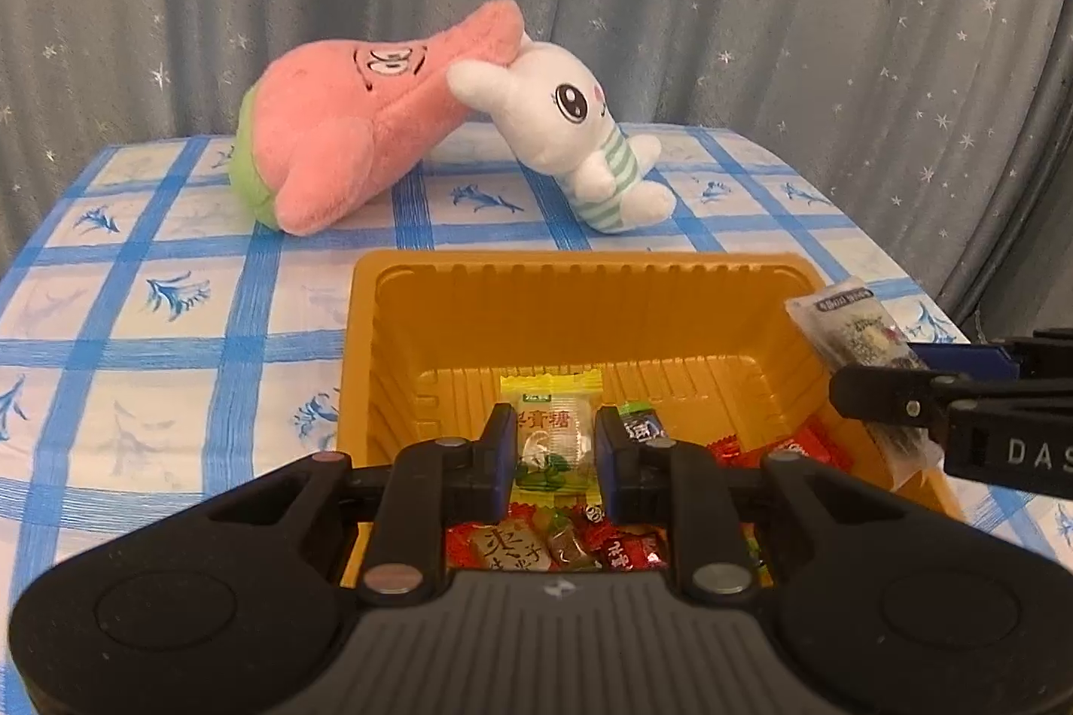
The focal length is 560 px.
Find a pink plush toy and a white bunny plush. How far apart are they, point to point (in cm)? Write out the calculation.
Pink plush toy: pixel (336, 119), depth: about 33.7 cm
White bunny plush: pixel (545, 101), depth: about 35.6 cm
Difference across the image: about 13.6 cm
Depth difference = 35.6 - 33.7 = 1.9 cm
Distance = sqrt(difference across the image^2 + depth difference^2) = sqrt(13.6^2 + 1.9^2) = 13.7 cm
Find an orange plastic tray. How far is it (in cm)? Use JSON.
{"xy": [696, 336], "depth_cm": 33.5}
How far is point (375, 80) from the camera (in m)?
0.36
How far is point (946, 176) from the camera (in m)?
0.91
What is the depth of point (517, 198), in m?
0.47
